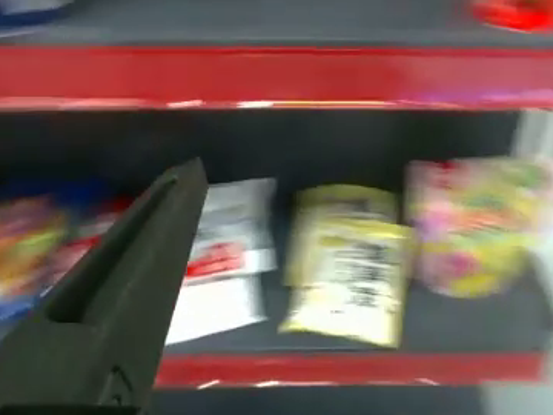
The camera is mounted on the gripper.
**What is the distance between point (283, 302) and point (72, 189), measured point to point?
1: 41.1 centimeters 2: 60.8 centimeters 3: 27.7 centimeters 4: 90.1 centimeters**
1

**What is the distance between point (354, 332) and point (66, 154), measured point to point?
1: 25.5 centimeters 2: 54.8 centimeters**
2

**What is the distance between point (240, 355) and point (42, 8), measured point to point?
1: 73.5 centimeters 2: 45.0 centimeters**
2

**please estimate depth for point (91, 222)
1: 41.0 centimeters 2: 82.4 centimeters**
2

